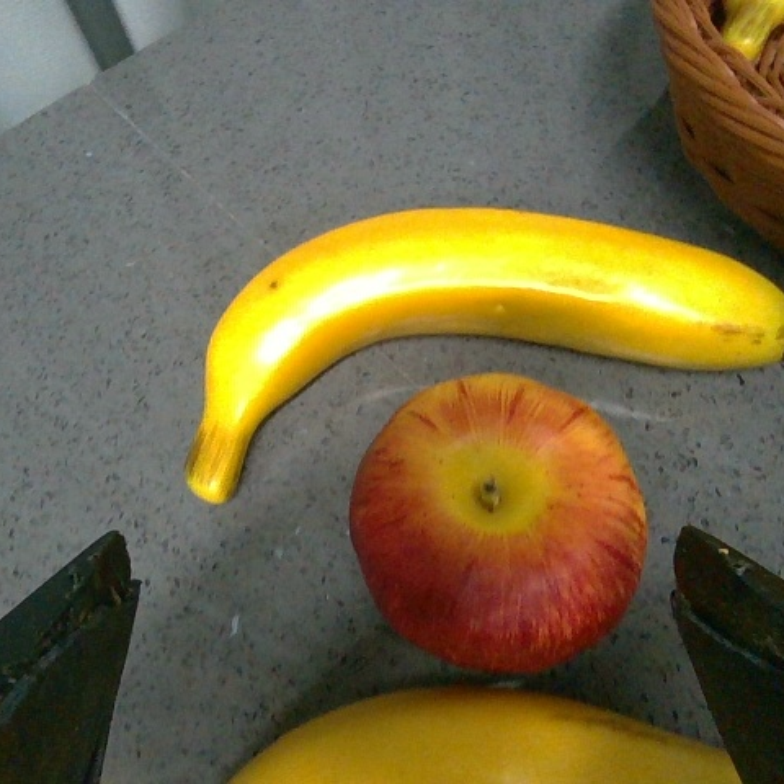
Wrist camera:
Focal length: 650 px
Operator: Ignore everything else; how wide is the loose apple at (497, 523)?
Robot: Approximately 6 centimetres.
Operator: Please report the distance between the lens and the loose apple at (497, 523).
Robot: Approximately 14 centimetres.
